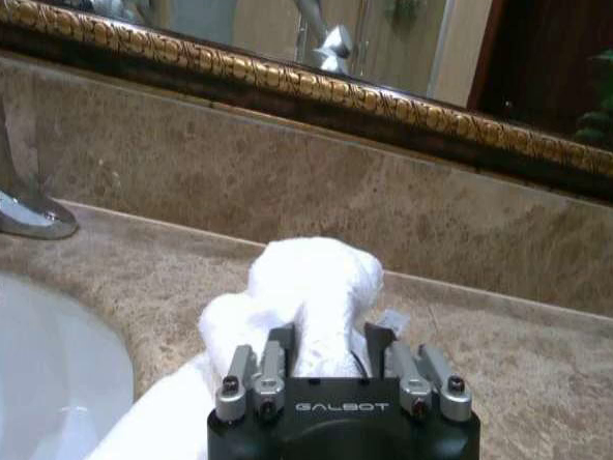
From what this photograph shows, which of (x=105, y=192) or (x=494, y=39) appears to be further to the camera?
(x=494, y=39)

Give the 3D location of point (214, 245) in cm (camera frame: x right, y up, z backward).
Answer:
(-7.9, -0.9, -29.0)

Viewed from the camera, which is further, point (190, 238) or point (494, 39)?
point (494, 39)

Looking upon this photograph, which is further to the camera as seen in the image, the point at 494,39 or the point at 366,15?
the point at 366,15

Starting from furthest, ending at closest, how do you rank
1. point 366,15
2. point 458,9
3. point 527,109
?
point 366,15 > point 458,9 > point 527,109

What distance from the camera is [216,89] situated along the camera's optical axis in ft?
0.926

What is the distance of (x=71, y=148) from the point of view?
0.296m

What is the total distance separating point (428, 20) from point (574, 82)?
110.6 centimetres

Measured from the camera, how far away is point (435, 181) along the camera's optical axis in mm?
291

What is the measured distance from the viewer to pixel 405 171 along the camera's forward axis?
29.0 centimetres

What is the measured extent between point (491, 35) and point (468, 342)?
1.175m

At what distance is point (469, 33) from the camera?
1318 mm

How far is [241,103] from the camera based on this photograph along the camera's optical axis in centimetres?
28.4

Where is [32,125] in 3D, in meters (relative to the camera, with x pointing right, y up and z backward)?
(-0.238, 0.068, -0.292)

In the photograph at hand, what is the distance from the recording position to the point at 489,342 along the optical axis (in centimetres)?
23.6

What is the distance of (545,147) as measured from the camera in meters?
0.284

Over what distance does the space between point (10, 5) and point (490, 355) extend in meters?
0.420

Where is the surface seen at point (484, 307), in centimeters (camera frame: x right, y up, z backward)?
(15.0, -4.8, -27.7)

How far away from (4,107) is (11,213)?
8.5 centimetres

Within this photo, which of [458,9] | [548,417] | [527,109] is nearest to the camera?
[548,417]

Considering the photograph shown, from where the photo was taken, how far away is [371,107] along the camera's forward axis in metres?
0.281

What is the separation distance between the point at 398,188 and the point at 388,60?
6.488 feet

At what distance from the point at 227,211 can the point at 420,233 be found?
6.94 inches
